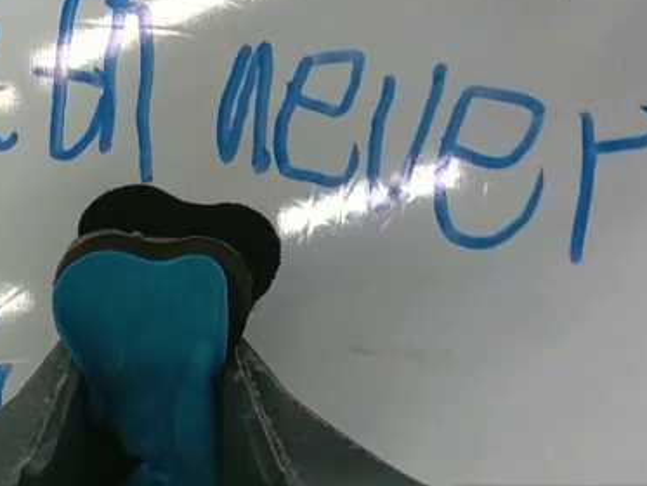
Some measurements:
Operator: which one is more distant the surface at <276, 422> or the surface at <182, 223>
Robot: The surface at <182, 223>
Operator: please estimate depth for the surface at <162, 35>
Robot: 19.4 cm
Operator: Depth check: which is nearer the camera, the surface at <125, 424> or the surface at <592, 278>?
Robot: The surface at <125, 424>
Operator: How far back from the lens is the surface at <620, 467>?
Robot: 22.0 cm
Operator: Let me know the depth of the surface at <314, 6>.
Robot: 19.9 cm
